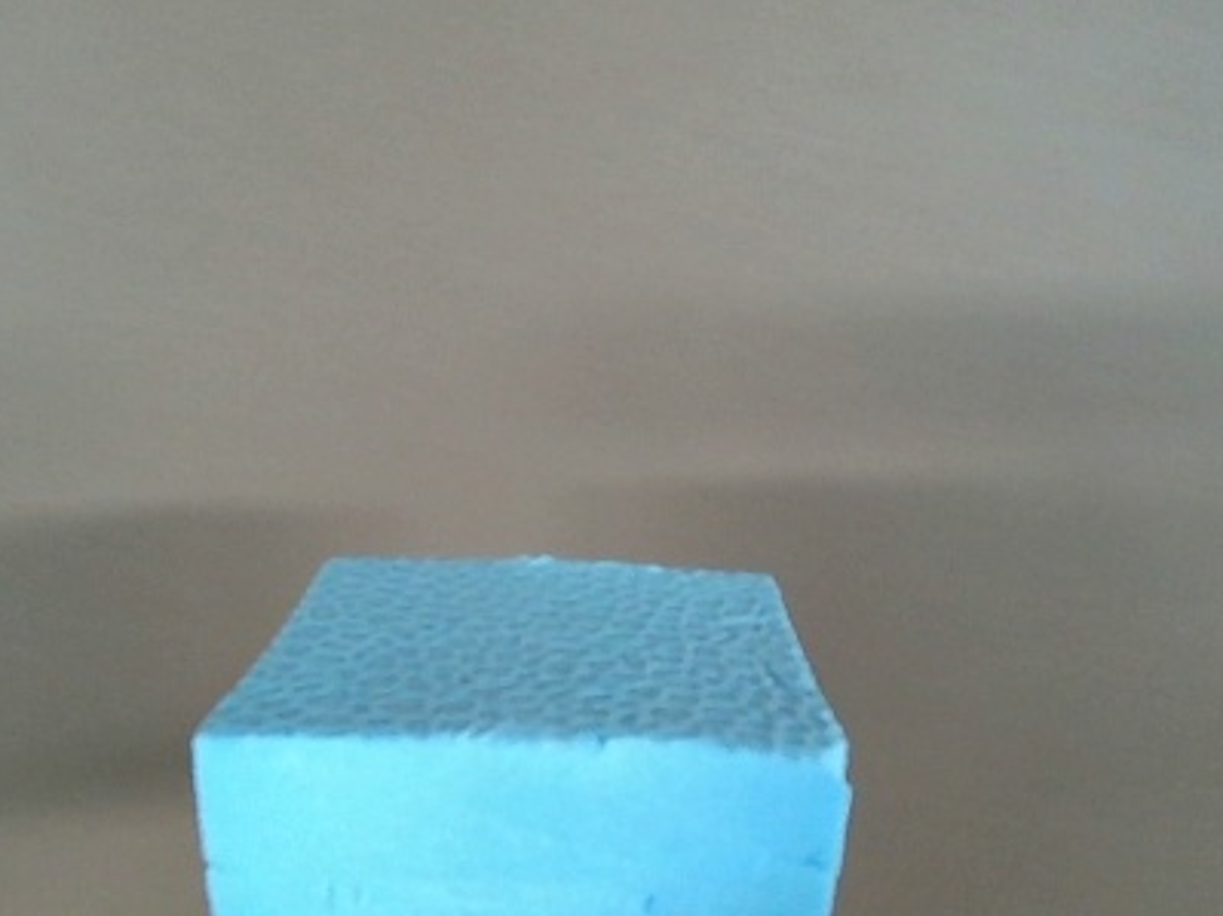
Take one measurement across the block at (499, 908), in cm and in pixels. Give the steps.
Real span: about 5.5 cm
Opposite edges: (213, 908), (829, 908)
Span in the image = 829 - 213 = 616 px
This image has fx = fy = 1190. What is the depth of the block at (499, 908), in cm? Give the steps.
Depth = focal length * real span / span in the image = 1190 * 5.5 / 616 = 10.6 cm
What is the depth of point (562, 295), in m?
0.28
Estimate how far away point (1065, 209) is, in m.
0.30
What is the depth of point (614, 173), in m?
0.28
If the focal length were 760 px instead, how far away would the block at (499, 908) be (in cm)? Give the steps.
Depth = focal length * real span / span in the image = 760 * 5.5 / 616 = 6.8 cm
